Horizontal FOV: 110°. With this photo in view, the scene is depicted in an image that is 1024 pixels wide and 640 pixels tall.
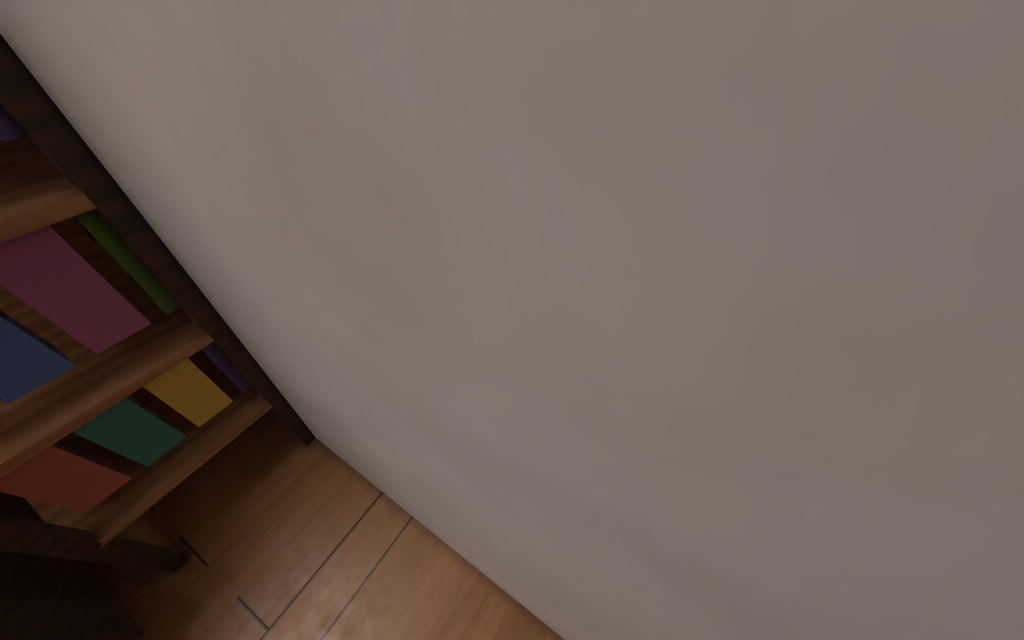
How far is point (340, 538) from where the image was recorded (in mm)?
1193

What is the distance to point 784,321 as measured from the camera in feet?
0.425

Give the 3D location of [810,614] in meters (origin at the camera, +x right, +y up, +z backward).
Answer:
(0.203, -0.201, -0.245)

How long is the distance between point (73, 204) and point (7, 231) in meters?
0.074

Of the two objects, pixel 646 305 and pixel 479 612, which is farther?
pixel 479 612

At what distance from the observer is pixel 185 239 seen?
0.532m

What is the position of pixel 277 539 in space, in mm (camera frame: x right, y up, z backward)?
(-762, -713, -1168)

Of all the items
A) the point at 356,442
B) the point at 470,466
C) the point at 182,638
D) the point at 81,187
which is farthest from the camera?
the point at 182,638

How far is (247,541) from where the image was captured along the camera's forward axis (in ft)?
3.784

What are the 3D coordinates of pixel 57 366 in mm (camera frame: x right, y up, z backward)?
(-780, -80, -617)

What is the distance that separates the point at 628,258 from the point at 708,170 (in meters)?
0.044

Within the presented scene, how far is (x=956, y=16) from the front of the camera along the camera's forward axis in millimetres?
72

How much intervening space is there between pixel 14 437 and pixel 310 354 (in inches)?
22.31

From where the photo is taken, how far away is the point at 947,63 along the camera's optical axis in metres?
0.076

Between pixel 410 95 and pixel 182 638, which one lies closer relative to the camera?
pixel 410 95

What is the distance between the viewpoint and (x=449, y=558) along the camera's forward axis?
120.2 centimetres

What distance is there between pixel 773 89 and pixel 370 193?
0.196 metres

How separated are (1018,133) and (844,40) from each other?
41 millimetres

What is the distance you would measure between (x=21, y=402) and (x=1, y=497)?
714 mm

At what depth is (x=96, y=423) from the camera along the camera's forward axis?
715mm

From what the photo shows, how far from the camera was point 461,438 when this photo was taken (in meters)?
0.416

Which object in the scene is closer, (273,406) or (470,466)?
(470,466)

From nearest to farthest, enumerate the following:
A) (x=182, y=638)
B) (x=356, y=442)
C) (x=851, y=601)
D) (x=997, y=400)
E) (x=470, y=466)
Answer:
(x=997, y=400) → (x=851, y=601) → (x=470, y=466) → (x=356, y=442) → (x=182, y=638)
